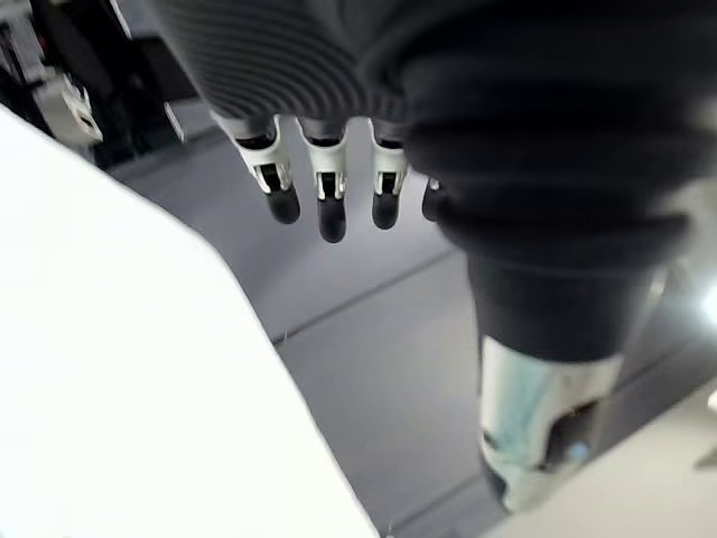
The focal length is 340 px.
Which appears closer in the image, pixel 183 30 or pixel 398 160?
pixel 183 30

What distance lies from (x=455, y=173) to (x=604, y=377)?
0.275ft

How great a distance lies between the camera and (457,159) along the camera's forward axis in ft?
0.221

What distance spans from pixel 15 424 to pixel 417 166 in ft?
0.715

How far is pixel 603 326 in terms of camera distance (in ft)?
0.312

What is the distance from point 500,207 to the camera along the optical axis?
7.1cm

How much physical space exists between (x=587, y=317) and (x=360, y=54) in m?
0.086

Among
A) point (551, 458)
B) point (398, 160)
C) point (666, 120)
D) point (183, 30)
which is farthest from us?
point (398, 160)

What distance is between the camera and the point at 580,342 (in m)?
0.097

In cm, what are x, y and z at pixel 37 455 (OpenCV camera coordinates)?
(-15.5, 8.2, 15.6)

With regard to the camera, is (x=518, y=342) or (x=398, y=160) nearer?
(x=518, y=342)

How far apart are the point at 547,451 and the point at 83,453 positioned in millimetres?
217

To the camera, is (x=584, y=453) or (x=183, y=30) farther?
(x=584, y=453)

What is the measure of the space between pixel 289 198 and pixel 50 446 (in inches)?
6.62

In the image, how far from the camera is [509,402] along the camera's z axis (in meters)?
0.115

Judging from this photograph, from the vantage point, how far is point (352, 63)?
7.0 centimetres

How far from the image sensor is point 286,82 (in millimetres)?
79

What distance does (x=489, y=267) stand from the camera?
0.088 metres

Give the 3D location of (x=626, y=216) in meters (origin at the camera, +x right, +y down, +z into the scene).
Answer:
(0.050, -0.012, 0.066)

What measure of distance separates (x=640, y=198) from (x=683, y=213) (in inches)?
0.56

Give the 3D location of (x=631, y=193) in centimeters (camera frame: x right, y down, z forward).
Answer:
(4.7, -1.5, 6.1)

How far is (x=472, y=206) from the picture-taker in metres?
0.073

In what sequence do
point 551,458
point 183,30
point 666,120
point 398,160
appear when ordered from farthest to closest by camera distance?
point 398,160
point 551,458
point 183,30
point 666,120
